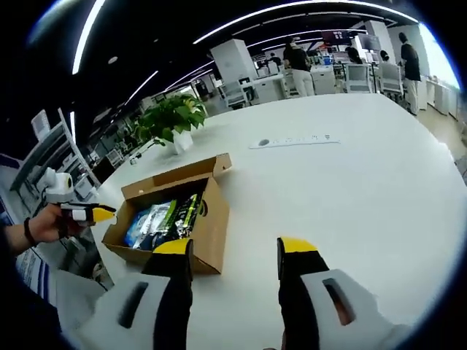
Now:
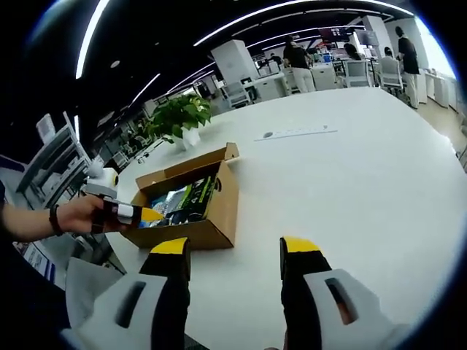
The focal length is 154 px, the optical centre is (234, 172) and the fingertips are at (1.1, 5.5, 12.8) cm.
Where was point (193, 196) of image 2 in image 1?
[177, 217]
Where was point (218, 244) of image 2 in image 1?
[204, 270]
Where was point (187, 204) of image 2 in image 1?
[170, 226]
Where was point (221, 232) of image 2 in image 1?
[206, 263]
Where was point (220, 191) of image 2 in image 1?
[206, 215]
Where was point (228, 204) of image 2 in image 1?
[215, 227]
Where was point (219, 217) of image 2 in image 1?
[203, 246]
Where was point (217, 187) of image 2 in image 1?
[202, 211]
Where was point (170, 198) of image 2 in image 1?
[154, 214]
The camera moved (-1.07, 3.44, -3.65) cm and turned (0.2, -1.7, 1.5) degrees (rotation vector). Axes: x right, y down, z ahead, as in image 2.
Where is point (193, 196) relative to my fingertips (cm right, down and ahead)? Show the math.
In image 1: (177, 217)
Lens distortion: too large to triangulate
Depth ≈ 28.7 cm
Right of the camera ≈ -7.8 cm
Down from the camera ≈ 4.6 cm
From the fingertips = (right, down, depth) - fingertips = (-7.8, 4.6, 28.7) - (1.1, 5.5, 12.8) = (-8.9, -0.9, 15.9) cm
Between the fingers? no
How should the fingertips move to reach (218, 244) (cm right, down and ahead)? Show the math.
In image 1: (204, 270)
Lens distortion: too large to triangulate
Depth ≈ 24.4 cm
Right of the camera ≈ -2.7 cm
Down from the camera ≈ 12.5 cm
From the fingertips = (right, down, depth) - fingertips = (-2.7, 12.5, 24.4) - (1.1, 5.5, 12.8) = (-3.8, 7.0, 11.6) cm
Between the fingers? no
